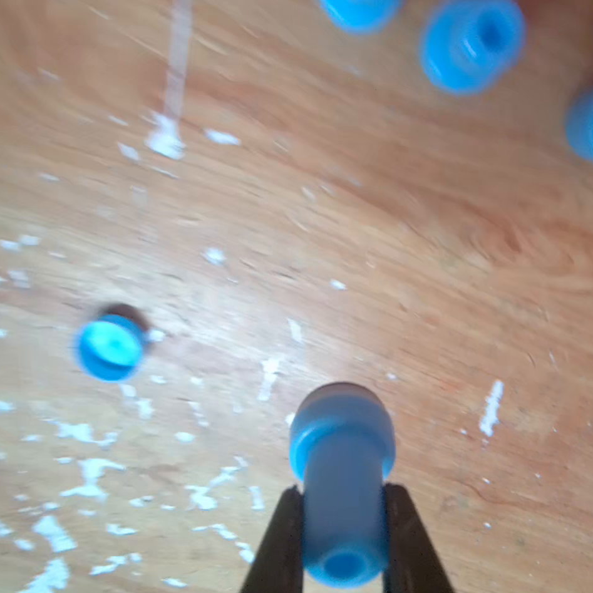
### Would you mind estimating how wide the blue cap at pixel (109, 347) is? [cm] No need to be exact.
The width of the blue cap at pixel (109, 347) is 3 cm.

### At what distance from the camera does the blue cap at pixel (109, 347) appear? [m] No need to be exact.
The range from the camera to the blue cap at pixel (109, 347) is 0.18 m.

